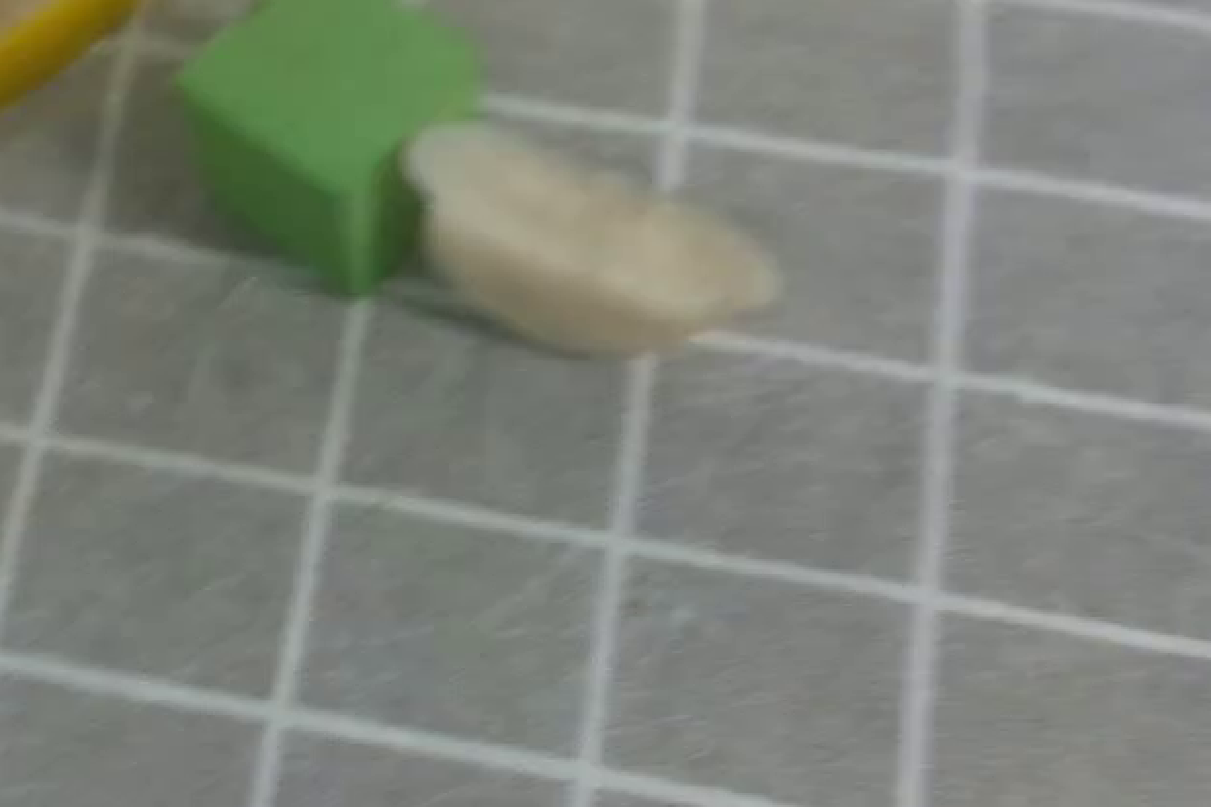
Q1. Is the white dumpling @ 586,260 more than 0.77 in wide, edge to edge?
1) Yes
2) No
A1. 1) Yes

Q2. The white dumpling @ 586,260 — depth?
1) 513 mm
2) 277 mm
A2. 2) 277 mm

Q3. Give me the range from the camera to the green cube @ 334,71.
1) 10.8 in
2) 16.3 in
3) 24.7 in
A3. 1) 10.8 in

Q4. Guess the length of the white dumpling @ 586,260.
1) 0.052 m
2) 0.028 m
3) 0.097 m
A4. 1) 0.052 m

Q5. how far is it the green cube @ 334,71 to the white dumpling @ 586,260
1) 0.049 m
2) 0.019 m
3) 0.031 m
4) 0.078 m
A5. 1) 0.049 m

